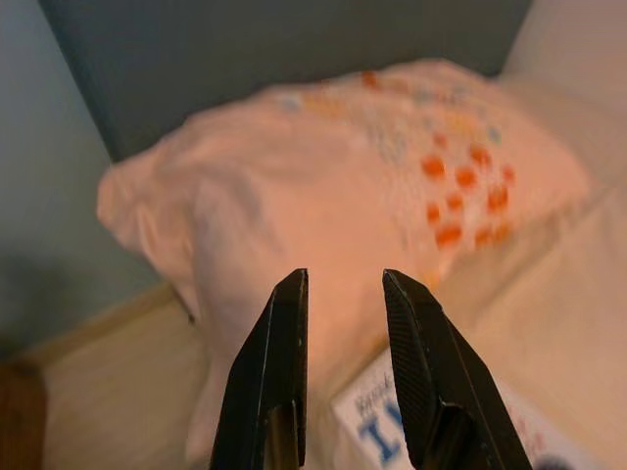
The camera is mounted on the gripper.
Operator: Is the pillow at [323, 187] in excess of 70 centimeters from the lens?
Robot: Nope.
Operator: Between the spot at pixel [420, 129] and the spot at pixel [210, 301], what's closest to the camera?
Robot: The spot at pixel [210, 301].
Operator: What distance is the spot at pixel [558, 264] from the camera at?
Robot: 54.8 centimeters.
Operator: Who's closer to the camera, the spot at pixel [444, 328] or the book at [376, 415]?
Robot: The spot at pixel [444, 328].
